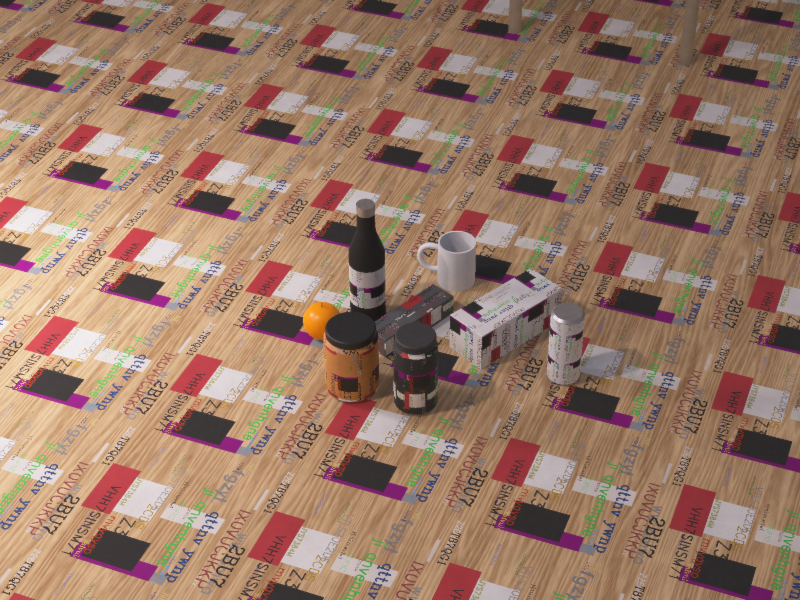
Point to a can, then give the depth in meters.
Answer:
(565, 343), 2.399 meters

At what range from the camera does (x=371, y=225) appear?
97.11 inches

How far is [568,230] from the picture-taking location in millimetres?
2785

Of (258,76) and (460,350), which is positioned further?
(258,76)

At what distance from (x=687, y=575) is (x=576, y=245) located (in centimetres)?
77.6

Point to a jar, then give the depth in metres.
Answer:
(415,368), 2.339 metres

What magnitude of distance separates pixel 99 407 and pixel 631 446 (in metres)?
0.835

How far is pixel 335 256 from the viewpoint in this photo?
2729mm

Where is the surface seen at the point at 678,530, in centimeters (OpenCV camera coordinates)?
(40.2, 33.3, 221.5)

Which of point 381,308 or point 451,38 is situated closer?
point 381,308

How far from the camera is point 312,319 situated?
2.516 meters

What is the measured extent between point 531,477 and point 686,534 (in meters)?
0.244

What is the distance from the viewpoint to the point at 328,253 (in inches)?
107.72

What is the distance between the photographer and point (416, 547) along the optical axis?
2.193 m

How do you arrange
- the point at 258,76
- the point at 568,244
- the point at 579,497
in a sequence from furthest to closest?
the point at 258,76, the point at 568,244, the point at 579,497

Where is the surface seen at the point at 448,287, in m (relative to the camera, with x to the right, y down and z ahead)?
(0.084, -0.022, 2.646)

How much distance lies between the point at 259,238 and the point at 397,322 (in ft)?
1.254

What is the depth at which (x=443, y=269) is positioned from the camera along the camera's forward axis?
2630mm

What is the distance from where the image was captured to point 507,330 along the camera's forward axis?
248.8 cm
